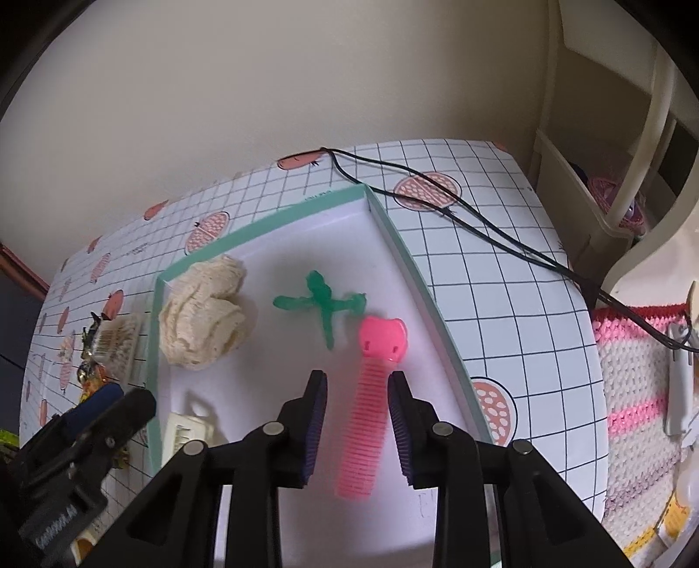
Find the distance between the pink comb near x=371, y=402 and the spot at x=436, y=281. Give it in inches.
approx 4.2 inches
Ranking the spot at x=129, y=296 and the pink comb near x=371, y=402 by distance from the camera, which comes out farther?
The spot at x=129, y=296, by depth.
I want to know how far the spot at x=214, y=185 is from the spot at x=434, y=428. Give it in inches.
Roughly 16.2 inches.
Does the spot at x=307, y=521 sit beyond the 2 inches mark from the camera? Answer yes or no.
Yes.
